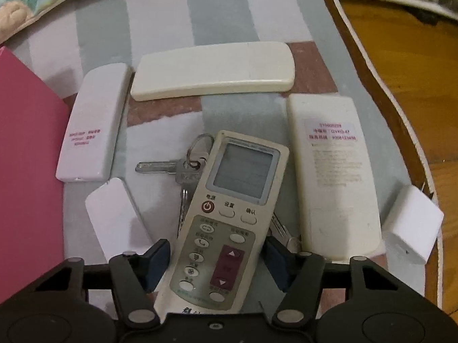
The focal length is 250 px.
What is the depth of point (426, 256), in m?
0.121
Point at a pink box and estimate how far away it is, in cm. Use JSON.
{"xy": [7, 121], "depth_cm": 13.6}
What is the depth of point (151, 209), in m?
0.180
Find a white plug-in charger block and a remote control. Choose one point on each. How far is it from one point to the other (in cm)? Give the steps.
White plug-in charger block: at (410, 229), depth ≈ 12.8 cm
Remote control: at (208, 276), depth ≈ 14.4 cm
Offset across the image ≈ 13.5 cm
Depth offset = 14.4 − 12.8 = 1.6 cm
Straight-line distance = √(offset across the image² + depth offset²) = √(13.5² + 1.6²) = 13.6 cm
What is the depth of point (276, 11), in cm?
21.2
